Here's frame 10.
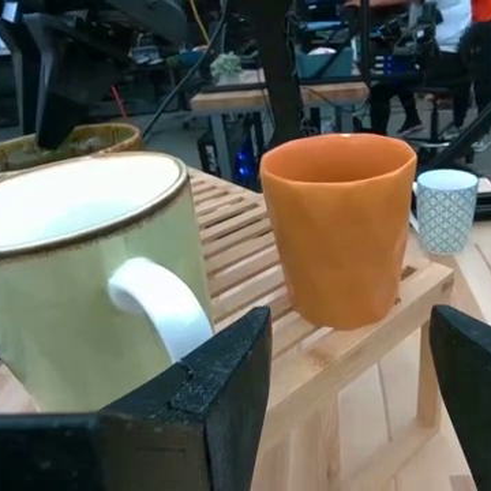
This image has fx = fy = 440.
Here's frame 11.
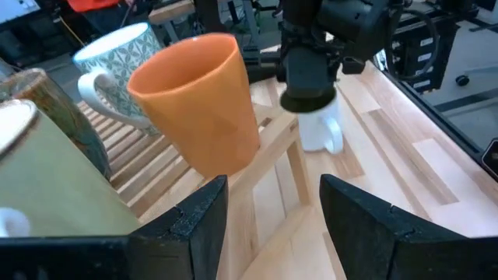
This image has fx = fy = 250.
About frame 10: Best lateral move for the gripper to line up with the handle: left.
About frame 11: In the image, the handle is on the right.
